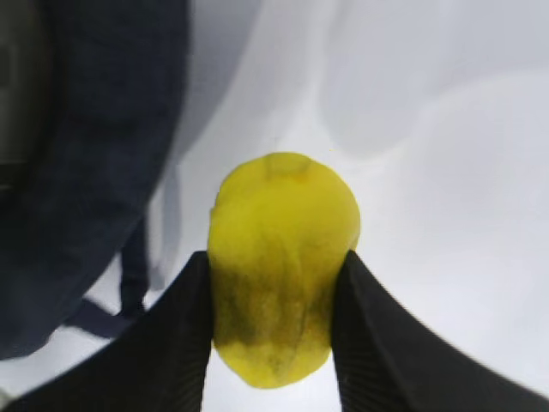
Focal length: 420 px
Query: Tell me which of pixel x=122, y=372 and pixel x=220, y=282 is more distant from the lens. Return JSON.
Result: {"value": "pixel x=220, y=282"}
Query: Estimate the depth separation of pixel x=411, y=239 relative to pixel x=439, y=21. Answer in cm. Return JSON.
Result: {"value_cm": 2.6}
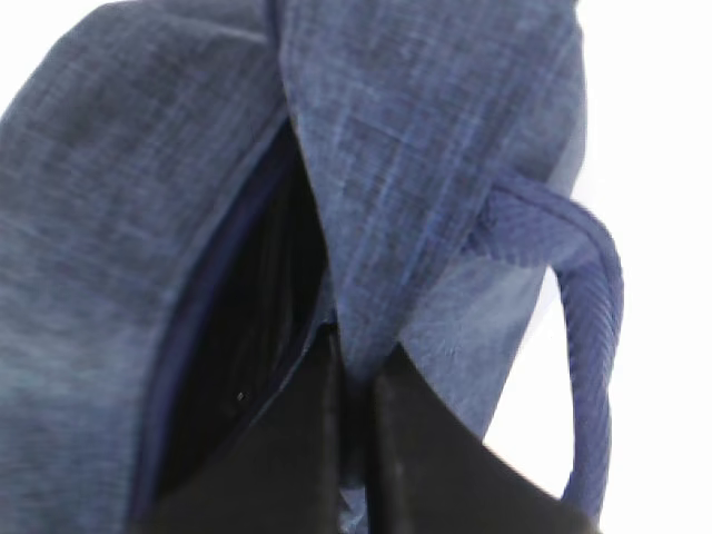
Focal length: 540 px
Query: Tell me which of pixel x=31, y=57 and pixel x=684, y=274 is more distant from the lens. Return JSON.
Result: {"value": "pixel x=31, y=57"}
Query: Estimate the depth separation of pixel x=623, y=374 relative to pixel x=411, y=425. Answer in cm. Return JSON.
Result: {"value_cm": 16.4}
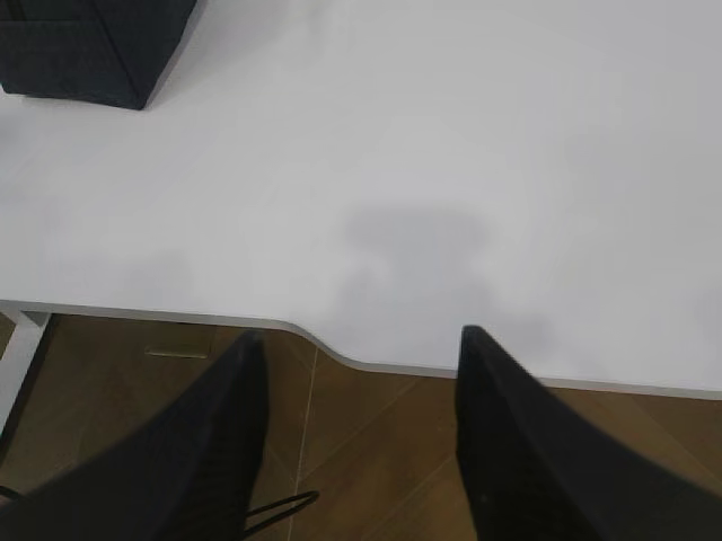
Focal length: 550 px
Query: Tell me which of pixel x=287, y=29 and pixel x=526, y=326 is more distant from the lens. Return JSON.
Result: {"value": "pixel x=287, y=29"}
Query: Estimate the depth separation of pixel x=271, y=511 relative to pixel x=246, y=187. Answer in cm. Return JSON.
Result: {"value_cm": 60.7}
